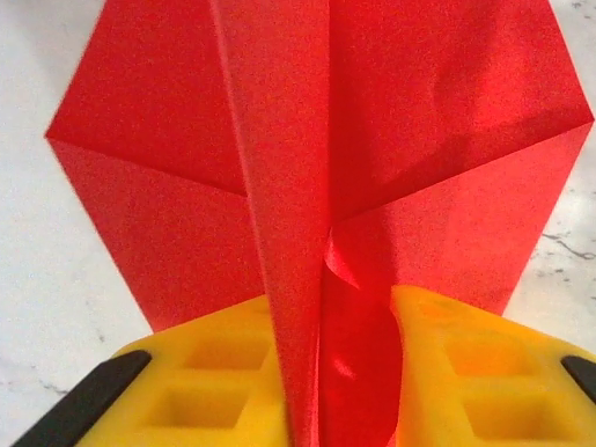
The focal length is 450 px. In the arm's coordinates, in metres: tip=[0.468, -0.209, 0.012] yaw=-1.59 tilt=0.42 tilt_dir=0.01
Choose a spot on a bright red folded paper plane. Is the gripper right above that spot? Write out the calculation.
Bright red folded paper plane: at (330, 65)
Going straight down, the gripper lands at: (356, 308)
Gap right in the image ≈ -0.005 m
Gap up in the image ≈ 0.050 m
Image right, in the arm's axes = (cos(yaw), sin(yaw)) = (cos(-1.59), sin(-1.59)) = (-0.019, -1.000)
Image up, in the arm's axes = (-sin(yaw), cos(yaw)) = (1.000, -0.019)
Move = gap right · image right + gap up · image up = -0.005 · (-0.019, -1.000) + 0.050 · (1.000, -0.019) = (0.050, 0.004) m
Goal = tip + move = (0.468, -0.209) + (0.050, 0.004) = (0.518, -0.205) m
Distance to move = √(0.050² + 0.004²) = 0.050 m
Lined up (within 0.02 m)? 0.050 ≥ 0.02, so no
